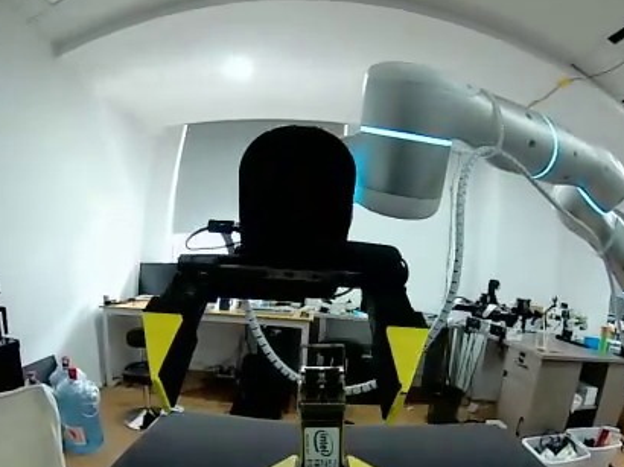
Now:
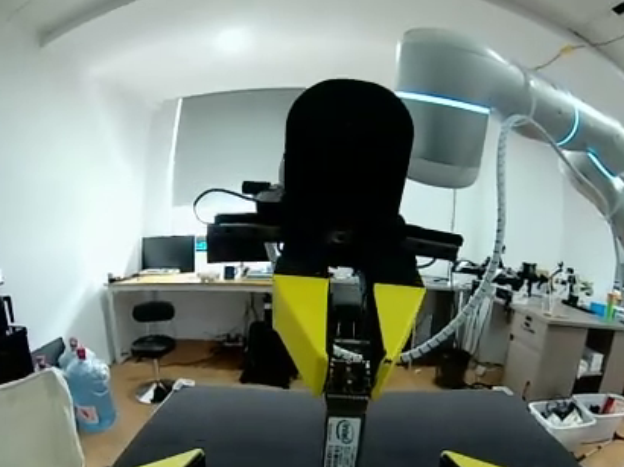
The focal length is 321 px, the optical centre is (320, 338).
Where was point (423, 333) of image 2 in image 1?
[419, 372]
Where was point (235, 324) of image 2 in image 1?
[227, 356]
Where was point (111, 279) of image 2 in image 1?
[107, 301]
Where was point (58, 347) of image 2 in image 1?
[50, 365]
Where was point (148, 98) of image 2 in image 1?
[152, 123]
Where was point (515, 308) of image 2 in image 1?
[508, 344]
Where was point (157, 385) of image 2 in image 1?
[147, 412]
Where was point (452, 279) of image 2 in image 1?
[447, 316]
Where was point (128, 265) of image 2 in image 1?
[124, 289]
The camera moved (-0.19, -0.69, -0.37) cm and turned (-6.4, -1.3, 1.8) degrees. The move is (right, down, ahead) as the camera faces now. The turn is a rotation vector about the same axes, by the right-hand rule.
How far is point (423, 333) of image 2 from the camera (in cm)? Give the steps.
Match in image 1: (419, 372)
Lens distortion: small
With the camera's turn undone = (419, 372) rotated by (6.4, 1.3, -1.8) degrees = (427, 333)
Parallax in x = 427 − 423 = 4 px, too small to triangulate
Estimated depth ≈ 281.1 cm
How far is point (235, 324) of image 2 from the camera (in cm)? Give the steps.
Match in image 1: (227, 356)
Lens distortion: small
With the camera's turn undone = (227, 356) rotated by (6.4, 1.3, -1.8) degrees = (235, 323)
Parallax in y = 323 − 324 = -1 px, too small to triangulate
Estimated depth ≈ 295.7 cm
